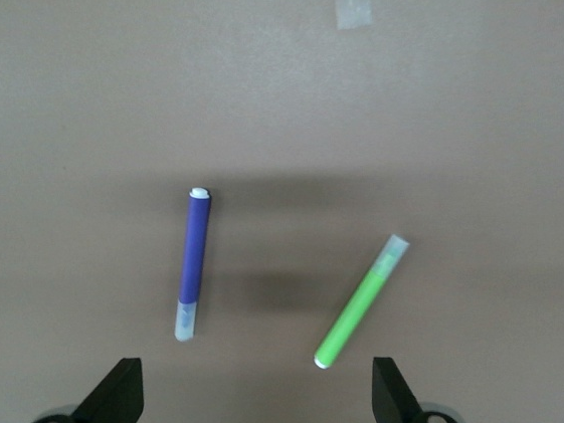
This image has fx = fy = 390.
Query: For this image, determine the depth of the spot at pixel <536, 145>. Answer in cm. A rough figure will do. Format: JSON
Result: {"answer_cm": 29}
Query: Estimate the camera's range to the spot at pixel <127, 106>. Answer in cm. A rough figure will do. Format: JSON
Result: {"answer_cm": 30}
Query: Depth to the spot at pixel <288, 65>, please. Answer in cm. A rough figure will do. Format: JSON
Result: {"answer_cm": 29}
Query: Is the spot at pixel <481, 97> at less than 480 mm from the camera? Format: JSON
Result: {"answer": true}
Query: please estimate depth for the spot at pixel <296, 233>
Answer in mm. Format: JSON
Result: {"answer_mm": 317}
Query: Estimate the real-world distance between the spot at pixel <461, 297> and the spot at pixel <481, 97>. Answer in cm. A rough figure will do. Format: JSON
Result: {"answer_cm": 16}
